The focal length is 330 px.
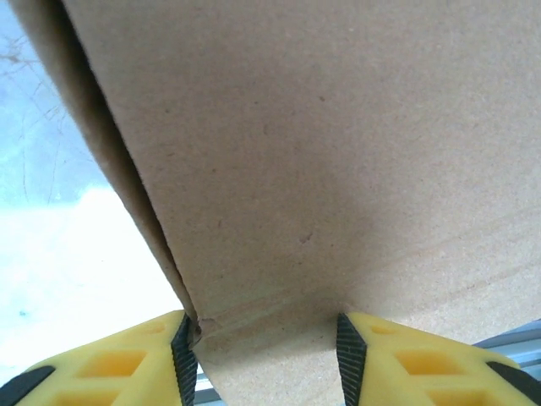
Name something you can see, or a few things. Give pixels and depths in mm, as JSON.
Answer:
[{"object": "cardboard", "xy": [321, 152], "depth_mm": 73}]

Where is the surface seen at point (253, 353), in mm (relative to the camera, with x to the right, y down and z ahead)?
(-4, 43, 94)

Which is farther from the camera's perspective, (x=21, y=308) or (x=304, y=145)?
(x=21, y=308)

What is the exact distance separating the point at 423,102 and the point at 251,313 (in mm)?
65

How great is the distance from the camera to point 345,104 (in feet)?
0.225

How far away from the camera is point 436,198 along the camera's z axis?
88 mm

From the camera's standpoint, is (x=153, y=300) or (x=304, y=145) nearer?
(x=304, y=145)

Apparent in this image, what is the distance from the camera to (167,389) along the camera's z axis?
0.065 metres

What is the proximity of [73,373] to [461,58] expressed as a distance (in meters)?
0.099

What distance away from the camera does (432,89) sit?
0.236 ft

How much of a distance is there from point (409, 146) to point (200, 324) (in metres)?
0.067

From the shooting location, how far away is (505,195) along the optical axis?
9.5 centimetres

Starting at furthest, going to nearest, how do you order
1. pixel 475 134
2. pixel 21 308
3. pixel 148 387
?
1. pixel 21 308
2. pixel 475 134
3. pixel 148 387

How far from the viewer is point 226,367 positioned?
0.094 meters

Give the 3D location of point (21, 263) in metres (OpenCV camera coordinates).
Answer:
(-0.092, 0.022, 0.124)

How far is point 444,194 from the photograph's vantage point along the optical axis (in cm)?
8.8

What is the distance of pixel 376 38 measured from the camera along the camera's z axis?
0.209 feet
